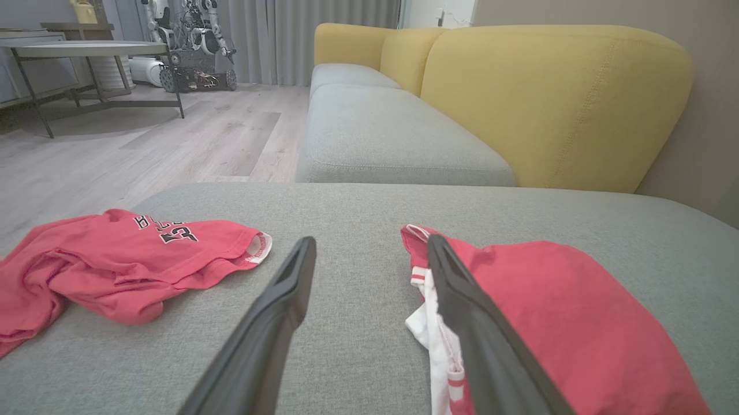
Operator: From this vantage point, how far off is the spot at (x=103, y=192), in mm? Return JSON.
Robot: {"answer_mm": 1074}
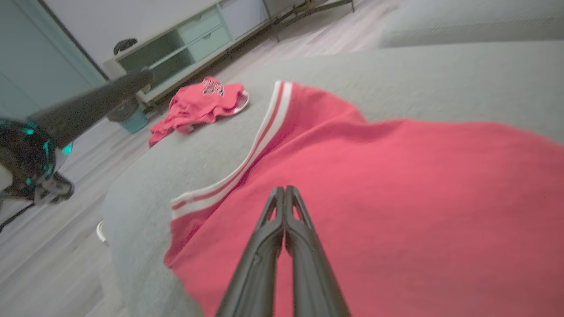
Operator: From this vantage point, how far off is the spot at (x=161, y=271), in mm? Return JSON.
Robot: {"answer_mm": 198}
